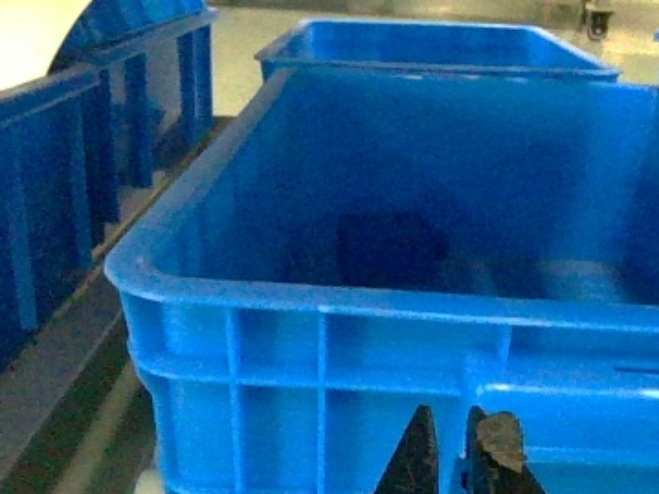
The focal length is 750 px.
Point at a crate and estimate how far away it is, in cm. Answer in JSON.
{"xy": [432, 48], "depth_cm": 101.0}
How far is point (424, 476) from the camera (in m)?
0.085
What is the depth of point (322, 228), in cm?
63.5
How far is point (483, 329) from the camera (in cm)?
21.5
